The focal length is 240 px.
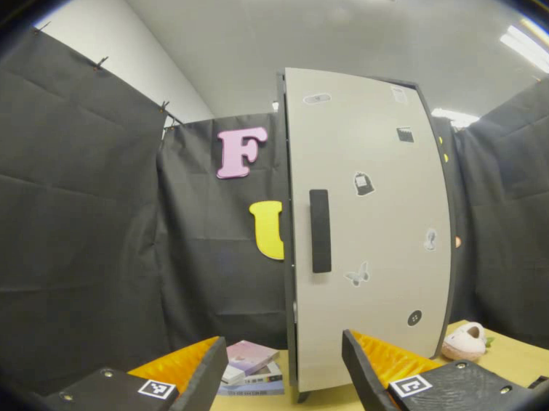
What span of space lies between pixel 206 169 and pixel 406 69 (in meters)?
2.33

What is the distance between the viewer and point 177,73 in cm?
217.4

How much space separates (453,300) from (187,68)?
3.48 m

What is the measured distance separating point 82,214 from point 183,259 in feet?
1.96

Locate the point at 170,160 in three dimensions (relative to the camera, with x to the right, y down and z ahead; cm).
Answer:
(-63.9, -31.6, 130.6)

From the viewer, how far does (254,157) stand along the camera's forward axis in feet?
4.39

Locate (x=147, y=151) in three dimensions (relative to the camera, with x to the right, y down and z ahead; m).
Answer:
(-0.748, -0.368, 1.189)

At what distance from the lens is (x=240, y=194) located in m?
1.27

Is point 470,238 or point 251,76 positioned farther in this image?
point 251,76

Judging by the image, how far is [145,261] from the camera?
1017 millimetres

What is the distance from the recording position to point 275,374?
561 millimetres

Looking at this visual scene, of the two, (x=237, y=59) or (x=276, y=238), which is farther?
(x=237, y=59)

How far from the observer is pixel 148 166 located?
1.20 metres

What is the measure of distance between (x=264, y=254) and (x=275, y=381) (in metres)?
0.70

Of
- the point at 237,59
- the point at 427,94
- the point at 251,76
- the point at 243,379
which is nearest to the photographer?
the point at 243,379

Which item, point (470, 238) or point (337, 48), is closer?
point (470, 238)

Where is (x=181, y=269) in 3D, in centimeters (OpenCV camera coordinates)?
(-49.7, 38.4, 112.2)

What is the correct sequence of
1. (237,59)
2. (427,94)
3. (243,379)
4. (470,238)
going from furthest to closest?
(237,59)
(427,94)
(470,238)
(243,379)

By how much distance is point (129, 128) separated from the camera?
1.03 meters

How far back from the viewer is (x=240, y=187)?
1286 mm

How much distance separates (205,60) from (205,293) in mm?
2765

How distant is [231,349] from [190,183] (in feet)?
3.31

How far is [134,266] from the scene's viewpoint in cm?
93.9
